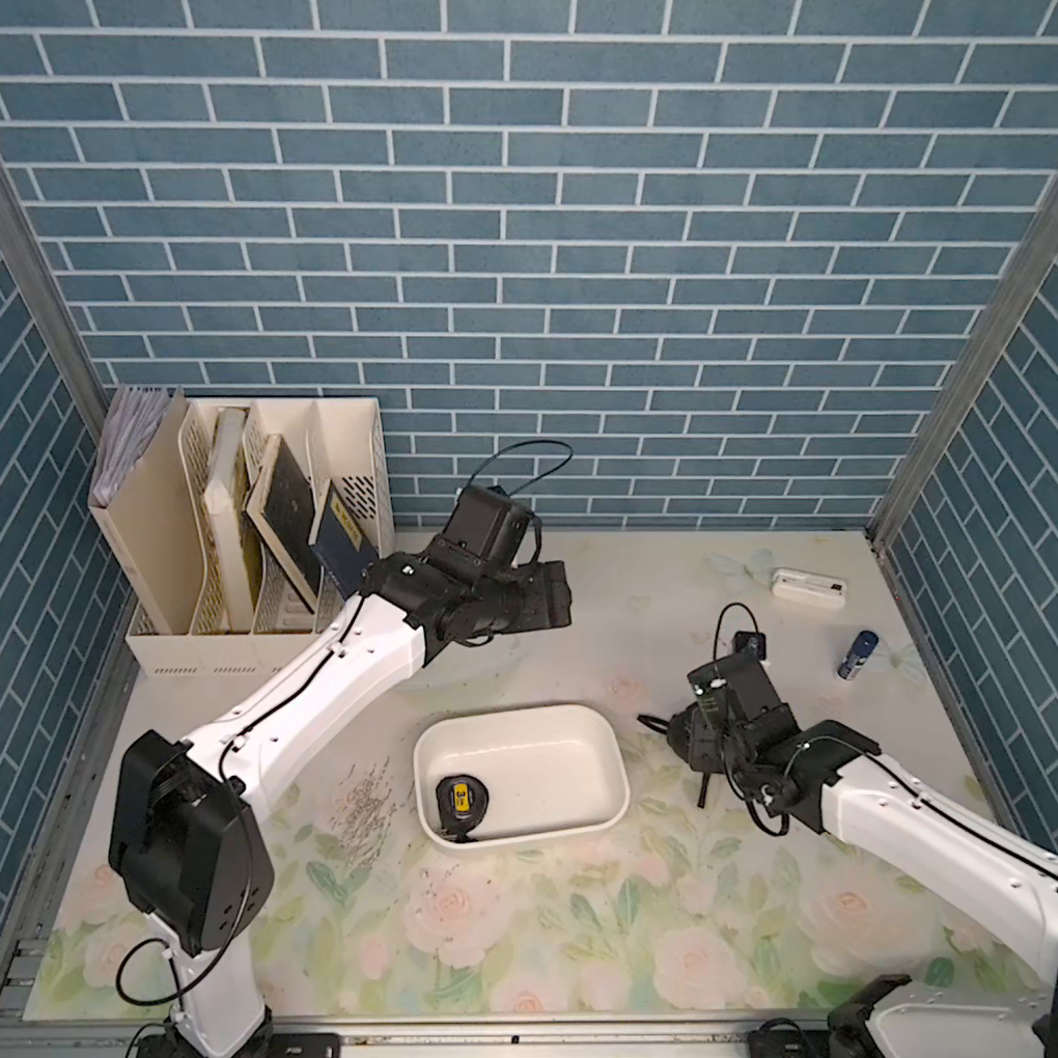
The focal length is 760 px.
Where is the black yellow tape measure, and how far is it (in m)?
(462, 799), 0.905 m
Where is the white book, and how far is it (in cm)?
(228, 502), 89.9 cm
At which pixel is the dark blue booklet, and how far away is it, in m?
(341, 546), 1.069 m
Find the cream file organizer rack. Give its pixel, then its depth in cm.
(235, 534), 93.4 cm
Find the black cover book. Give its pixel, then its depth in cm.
(282, 511), 101.0 cm
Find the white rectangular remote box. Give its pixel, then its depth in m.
(817, 588), 1.138 m
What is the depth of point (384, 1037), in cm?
78.4
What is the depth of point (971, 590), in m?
1.059
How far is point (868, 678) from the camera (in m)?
1.056
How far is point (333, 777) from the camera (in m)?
0.963
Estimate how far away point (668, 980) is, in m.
0.813
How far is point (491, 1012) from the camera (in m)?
0.795
